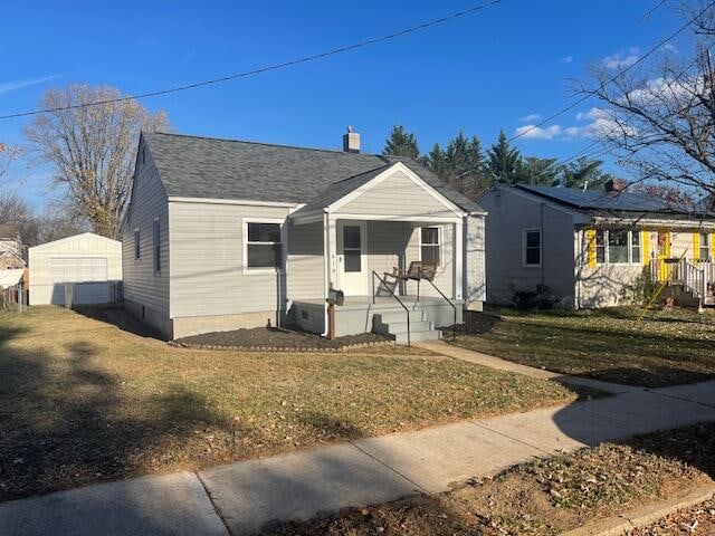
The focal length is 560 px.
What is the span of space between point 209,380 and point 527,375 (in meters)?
4.66

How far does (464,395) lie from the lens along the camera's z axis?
703 centimetres

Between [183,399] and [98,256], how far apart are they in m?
23.3

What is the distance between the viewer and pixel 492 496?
410 cm

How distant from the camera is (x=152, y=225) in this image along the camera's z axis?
14586 mm

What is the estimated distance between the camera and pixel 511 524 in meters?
3.69

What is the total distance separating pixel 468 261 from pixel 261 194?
7.80m

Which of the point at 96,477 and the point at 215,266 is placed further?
the point at 215,266

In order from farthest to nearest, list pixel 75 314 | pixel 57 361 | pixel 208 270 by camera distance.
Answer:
pixel 75 314
pixel 208 270
pixel 57 361

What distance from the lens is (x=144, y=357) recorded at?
33.2 feet

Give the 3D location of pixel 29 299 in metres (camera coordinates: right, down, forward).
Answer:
(-14.69, 1.43, 25.27)

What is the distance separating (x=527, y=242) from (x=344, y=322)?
10335mm

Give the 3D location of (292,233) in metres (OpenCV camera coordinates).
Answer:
(-1.59, -0.83, 13.76)

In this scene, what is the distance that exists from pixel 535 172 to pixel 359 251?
40.8m

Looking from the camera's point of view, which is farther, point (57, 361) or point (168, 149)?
point (168, 149)

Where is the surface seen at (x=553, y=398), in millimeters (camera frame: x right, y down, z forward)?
(2436, 1617, 7008)

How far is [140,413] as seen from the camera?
6227 mm

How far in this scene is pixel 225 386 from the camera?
7.54m

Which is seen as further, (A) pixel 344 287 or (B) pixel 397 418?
(A) pixel 344 287

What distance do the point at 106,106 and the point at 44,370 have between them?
134 feet

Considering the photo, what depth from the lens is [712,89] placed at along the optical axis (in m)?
10.6

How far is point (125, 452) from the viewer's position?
194 inches

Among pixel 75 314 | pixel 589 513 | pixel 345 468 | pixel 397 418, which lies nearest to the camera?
pixel 589 513
